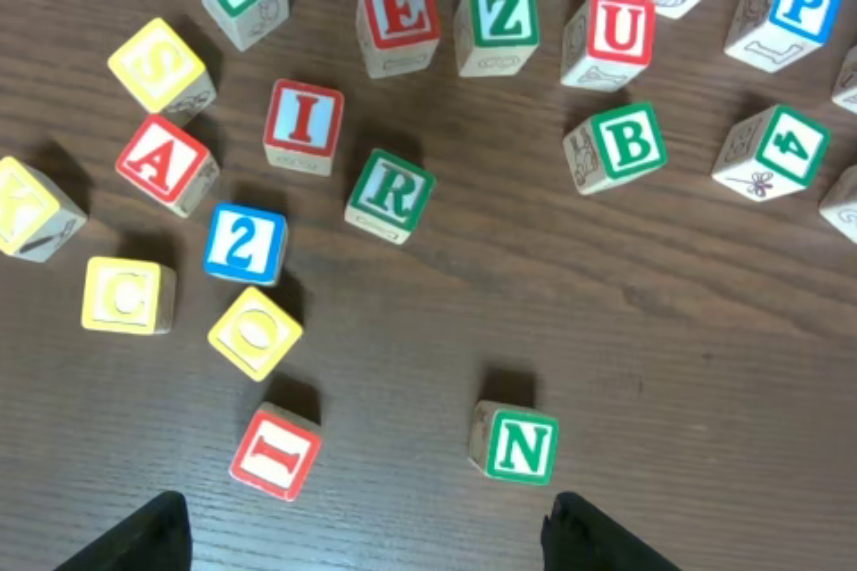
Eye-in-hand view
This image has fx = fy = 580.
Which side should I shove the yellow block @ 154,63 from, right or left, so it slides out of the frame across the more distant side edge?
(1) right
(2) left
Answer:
(2) left
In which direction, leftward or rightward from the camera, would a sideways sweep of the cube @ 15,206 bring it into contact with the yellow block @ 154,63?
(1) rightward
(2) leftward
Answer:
(1) rightward
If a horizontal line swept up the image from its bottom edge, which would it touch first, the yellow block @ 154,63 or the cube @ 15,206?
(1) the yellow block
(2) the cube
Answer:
(2) the cube
